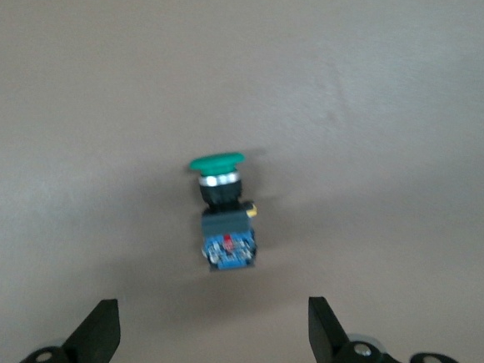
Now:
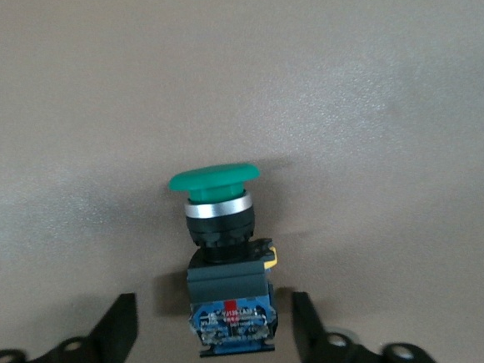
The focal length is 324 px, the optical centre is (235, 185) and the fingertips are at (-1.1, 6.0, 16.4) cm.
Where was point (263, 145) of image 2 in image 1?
[248, 140]
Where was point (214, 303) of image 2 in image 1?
[217, 236]
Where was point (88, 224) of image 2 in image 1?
[134, 193]
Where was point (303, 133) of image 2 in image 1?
[273, 133]
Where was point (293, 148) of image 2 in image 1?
[267, 142]
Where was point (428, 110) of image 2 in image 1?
[353, 118]
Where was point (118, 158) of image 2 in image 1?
[153, 150]
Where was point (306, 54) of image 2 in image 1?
[274, 81]
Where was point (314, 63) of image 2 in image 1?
[279, 87]
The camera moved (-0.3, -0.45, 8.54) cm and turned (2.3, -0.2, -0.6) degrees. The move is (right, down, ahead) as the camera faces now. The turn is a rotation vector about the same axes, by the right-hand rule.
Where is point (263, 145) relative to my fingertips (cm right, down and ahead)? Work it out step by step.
Match in image 1: (248, 140)
Lens distortion: small
With the camera's turn undone = (248, 140) rotated by (-2.3, 0.2, 0.6) degrees = (249, 153)
Parallax in x = 249 − 263 = -14 px
Pixels from centre = 249 − 235 = 14 px
Depth = (focal length × move right − pixels from centre × move ahead) / parallax = (324 × (-0.3) − 14 × 8.54) / (-14) = (-97.2 − 119.56) / (-14) = -216.76 / (-14) = 15.5 cm
Right of the camera = (x − centre x) × depth / focal length = (263 − 235) × 15.5 / 324 = 1.3 cm
Down from the camera = (y − centre y) × depth / focal length = (145 − 185) × 15.5 / 324 = -1.9 cm
From the fingertips = (right, down, depth) − fingertips = (1.3, -1.9, 15.5) − (-1.1, 6.0, 16.4) = (2.4, -7.9, -0.9) cm
Is that point where the fingertips would close? no
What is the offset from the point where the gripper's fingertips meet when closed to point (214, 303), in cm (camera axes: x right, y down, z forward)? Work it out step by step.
Match in image 1: (217, 236)
Lens distortion: small
With the camera's turn undone = (217, 236) rotated by (-2.3, 0.2, 0.6) degrees = (217, 249)
Parallax in y = 249 − 303 = -54 px
Pixels from centre = 249 − 185 = 64 px
Depth = (focal length × move down − pixels from centre × move ahead) / parallax = (324 × (-0.45) − 64 × 8.54) / (-54) = (-145.8 − 546.56) / (-54) = -692.36 / (-54) = 12.8 cm
Right of the camera = (x − centre x) × depth / focal length = (214 − 235) × 12.8 / 324 = -0.8 cm
Down from the camera = (y − centre y) × depth / focal length = (303 − 185) × 12.8 / 324 = 4.7 cm
From the fingertips = (right, down, depth) − fingertips = (-0.8, 4.7, 12.8) − (-1.1, 6.0, 16.4) = (0.3, -1.3, -3.6) cm
Is that point where the fingertips would close? maybe
